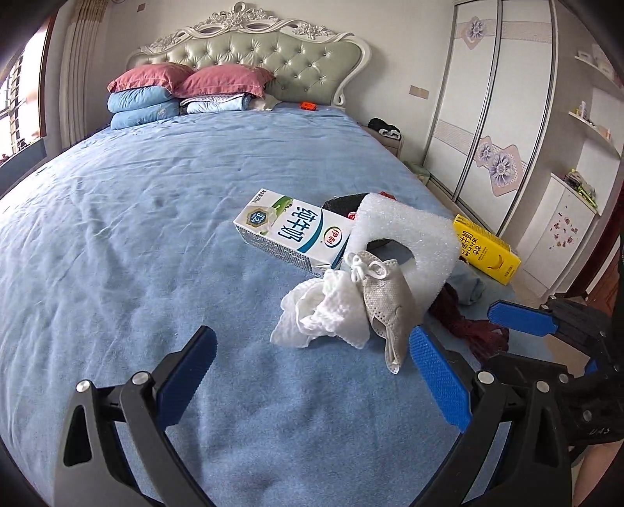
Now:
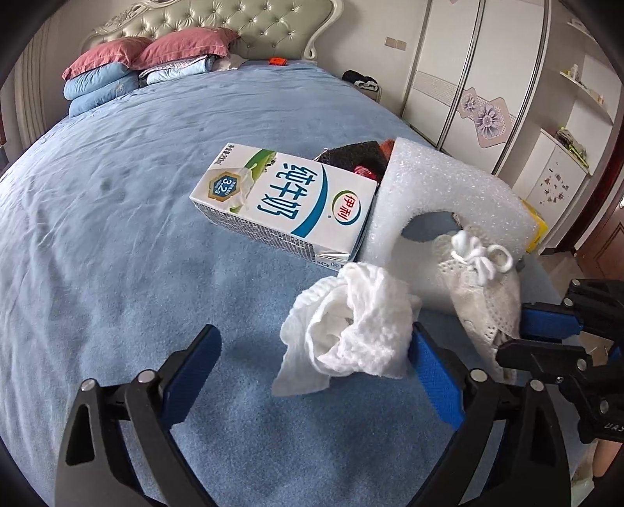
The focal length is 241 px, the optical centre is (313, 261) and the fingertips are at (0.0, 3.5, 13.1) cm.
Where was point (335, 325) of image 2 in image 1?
[313, 302]
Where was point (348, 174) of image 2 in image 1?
[337, 216]
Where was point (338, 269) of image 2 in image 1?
[323, 275]
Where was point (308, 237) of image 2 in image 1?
[307, 253]
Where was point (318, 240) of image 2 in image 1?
[313, 255]
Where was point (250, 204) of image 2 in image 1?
[273, 231]
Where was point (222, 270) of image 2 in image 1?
[249, 272]
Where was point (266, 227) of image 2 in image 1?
[282, 245]
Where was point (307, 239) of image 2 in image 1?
[306, 254]
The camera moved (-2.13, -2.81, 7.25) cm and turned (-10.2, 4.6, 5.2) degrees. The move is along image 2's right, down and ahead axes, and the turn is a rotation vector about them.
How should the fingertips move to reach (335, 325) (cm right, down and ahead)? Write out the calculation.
Match in image 1: (313, 302)
Lens distortion: small
Without the rotation = (313, 302) rotated by (10.2, -4.6, -5.2) degrees = (295, 260)
Parallax in y = 260 - 325 = -65 px
Pixels from centre = 260 - 261 = -1 px
Depth = (focal length * move down - pixels from centre * move ahead) / parallax = (241 * (-2.81) - (-1) * 7.25) / (-65) = (-677.21 - (-7.25)) / (-65) = -669.96 / (-65) = 10.3 cm
Right of the camera = (x - centre x) * depth / focal length = (335 - 313) * 10.3 / 241 = 0.9 cm
Down from the camera = (y - centre y) * depth / focal length = (325 - 261) * 10.3 / 241 = 2.7 cm
From the fingertips = (right, down, depth) - fingertips = (0.9, 2.7, 10.3) - (0.0, 3.5, 13.1) = (0.9, -0.8, -2.8) cm
If I closed now, would that point be between the fingertips? maybe
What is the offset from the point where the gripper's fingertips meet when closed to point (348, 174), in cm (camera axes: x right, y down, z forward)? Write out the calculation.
Match in image 1: (337, 216)
Lens distortion: small
Without the rotation = (337, 216) rotated by (10.2, -4.6, -5.2) degrees = (312, 169)
Parallax in x = 312 - 348 = -36 px
Pixels from centre = 312 - 313 = -1 px
Depth = (focal length * move right - pixels from centre * move ahead) / parallax = (241 * (-2.13) - (-1) * 7.25) / (-36) = (-513.33 - (-7.25)) / (-36) = -506.08 / (-36) = 14.1 cm
Right of the camera ≈ 2.2 cm
Down from the camera ≈ -5.4 cm
From the fingertips = (right, down, depth) - fingertips = (2.2, -5.4, 14.1) - (0.0, 3.5, 13.1) = (2.2, -8.9, 1.0) cm
If I closed now, would that point be between the fingertips? no
